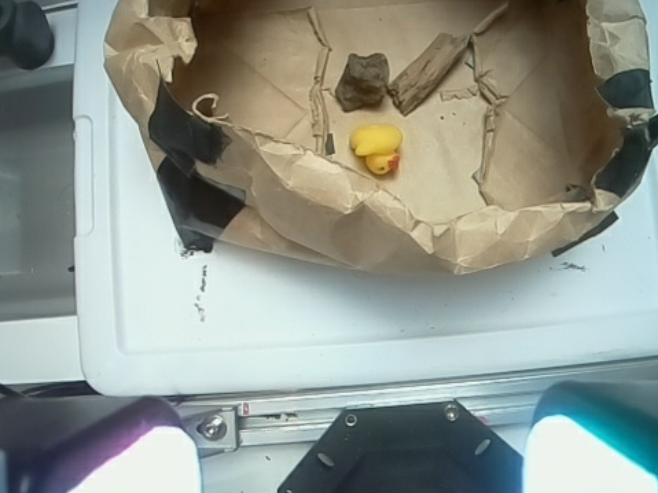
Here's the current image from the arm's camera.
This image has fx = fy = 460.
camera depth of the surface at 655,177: 11.2 inches
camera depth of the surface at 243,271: 11.8 inches
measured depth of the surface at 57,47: 13.1 inches
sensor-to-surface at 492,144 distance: 11.6 inches
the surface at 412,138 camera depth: 11.9 inches
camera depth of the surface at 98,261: 12.0 inches
